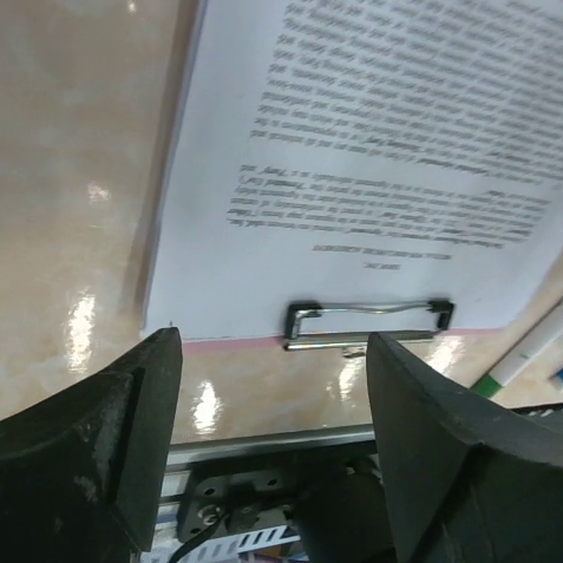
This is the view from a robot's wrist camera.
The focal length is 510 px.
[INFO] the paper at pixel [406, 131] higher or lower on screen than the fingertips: Higher.
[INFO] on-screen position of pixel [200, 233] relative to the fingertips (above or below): Above.
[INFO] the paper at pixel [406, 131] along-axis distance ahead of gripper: 8.9 cm.
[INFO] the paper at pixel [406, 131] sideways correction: Right 5.2 cm.
